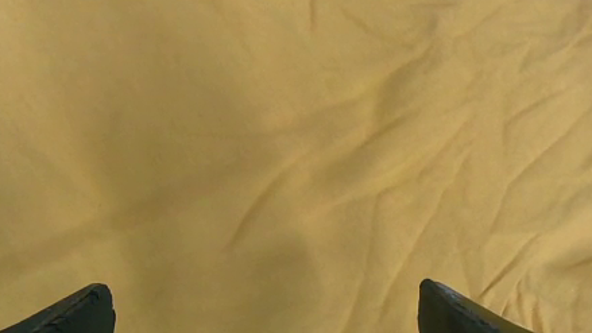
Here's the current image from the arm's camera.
1. How much farther forward along the approach axis is the cloth @ (256, 119) than the fingertips? Measure in cm.
6.8 cm
